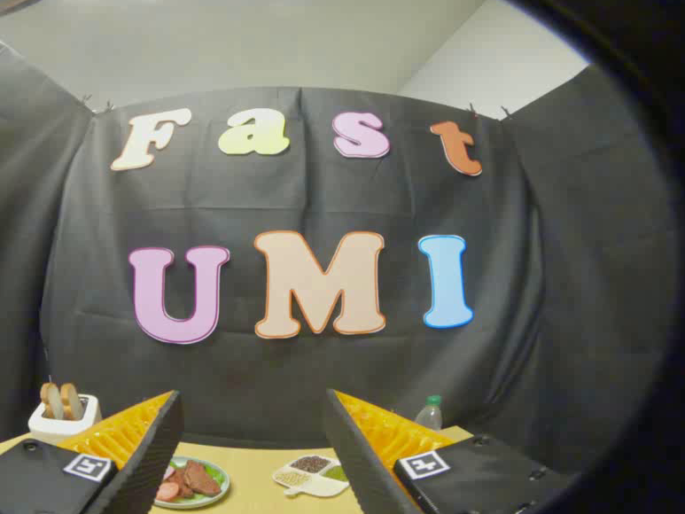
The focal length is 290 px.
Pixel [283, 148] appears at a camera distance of 788mm.
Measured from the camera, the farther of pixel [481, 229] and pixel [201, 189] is pixel [481, 229].
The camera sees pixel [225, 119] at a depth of 783mm.
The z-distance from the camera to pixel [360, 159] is 831mm.
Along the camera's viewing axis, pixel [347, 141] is 840mm out.
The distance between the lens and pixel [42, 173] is 499mm.
